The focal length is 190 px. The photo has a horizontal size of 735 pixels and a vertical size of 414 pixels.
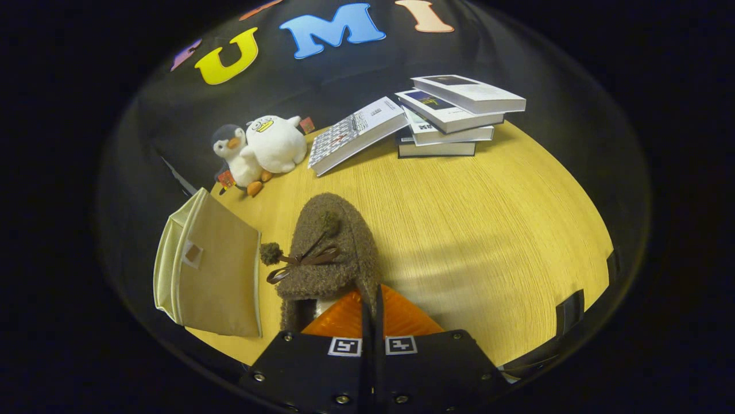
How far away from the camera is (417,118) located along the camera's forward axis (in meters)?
0.34

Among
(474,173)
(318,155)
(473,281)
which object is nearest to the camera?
(473,281)

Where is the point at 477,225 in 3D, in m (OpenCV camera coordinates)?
(0.154, 0.018, 0.246)

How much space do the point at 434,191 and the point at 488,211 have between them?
0.10m

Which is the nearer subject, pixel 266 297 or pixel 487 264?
pixel 487 264

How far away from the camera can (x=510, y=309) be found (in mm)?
158

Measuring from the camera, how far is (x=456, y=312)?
183mm

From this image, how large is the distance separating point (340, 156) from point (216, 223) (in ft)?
0.94

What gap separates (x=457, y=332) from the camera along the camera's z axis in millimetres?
66

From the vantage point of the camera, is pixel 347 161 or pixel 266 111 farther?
pixel 266 111

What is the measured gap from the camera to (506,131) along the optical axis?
345mm

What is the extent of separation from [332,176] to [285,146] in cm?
17.0

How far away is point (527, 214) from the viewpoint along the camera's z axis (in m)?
0.23

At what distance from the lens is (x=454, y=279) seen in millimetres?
210

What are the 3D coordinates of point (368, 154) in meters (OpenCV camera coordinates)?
(-0.010, -0.153, 0.406)

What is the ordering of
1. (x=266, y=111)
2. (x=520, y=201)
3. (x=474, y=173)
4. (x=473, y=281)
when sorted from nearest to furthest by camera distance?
(x=473, y=281)
(x=520, y=201)
(x=474, y=173)
(x=266, y=111)

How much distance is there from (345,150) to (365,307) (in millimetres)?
342

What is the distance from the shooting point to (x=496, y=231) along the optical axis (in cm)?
23.0

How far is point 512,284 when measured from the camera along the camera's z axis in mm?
177

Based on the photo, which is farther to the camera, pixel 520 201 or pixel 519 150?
pixel 519 150

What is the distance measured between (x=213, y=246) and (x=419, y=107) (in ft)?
1.55

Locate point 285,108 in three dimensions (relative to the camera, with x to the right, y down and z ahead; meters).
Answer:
(-0.341, -0.476, 0.570)

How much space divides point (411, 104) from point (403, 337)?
1.488 feet
